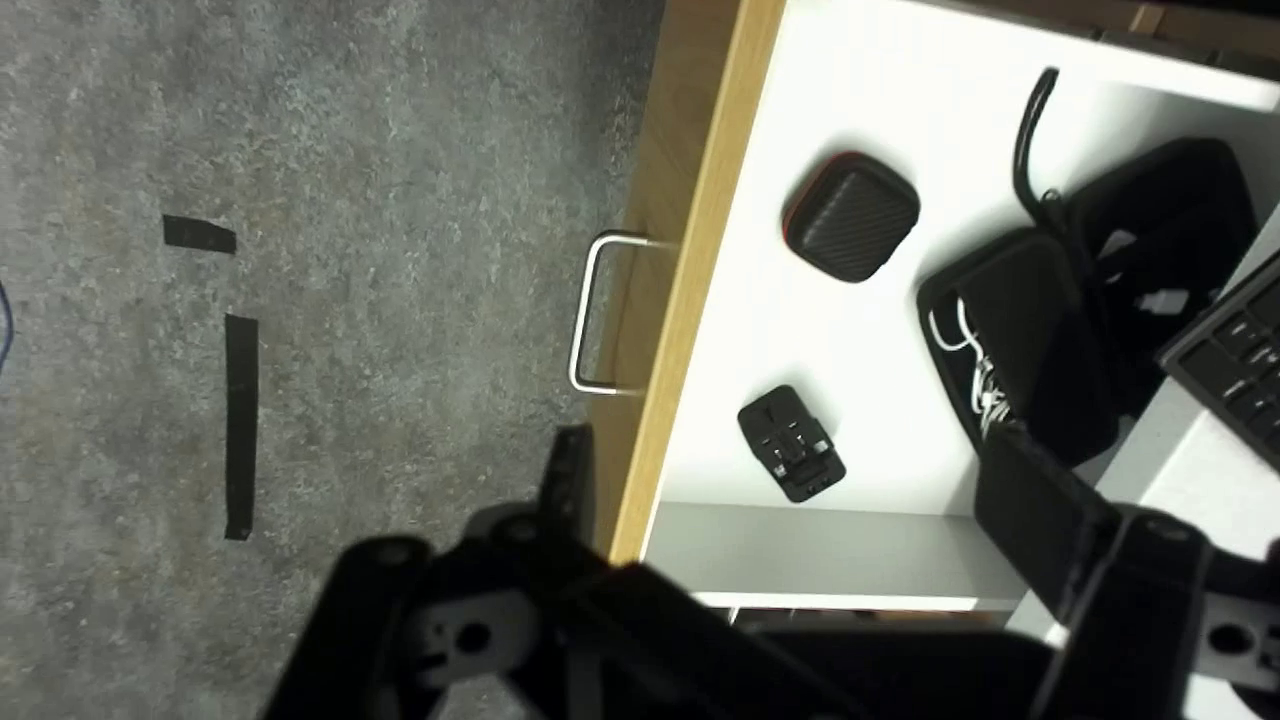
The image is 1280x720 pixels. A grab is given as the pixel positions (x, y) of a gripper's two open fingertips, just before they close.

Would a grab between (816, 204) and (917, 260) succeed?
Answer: No

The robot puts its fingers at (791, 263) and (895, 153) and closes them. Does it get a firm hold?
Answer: Yes

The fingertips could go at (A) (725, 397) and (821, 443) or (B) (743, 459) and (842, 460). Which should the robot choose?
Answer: B

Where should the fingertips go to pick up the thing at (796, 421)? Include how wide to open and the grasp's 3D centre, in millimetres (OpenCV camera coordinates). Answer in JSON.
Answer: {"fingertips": [[748, 459], [830, 411]], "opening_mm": 70, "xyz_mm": [108, 54, 544]}

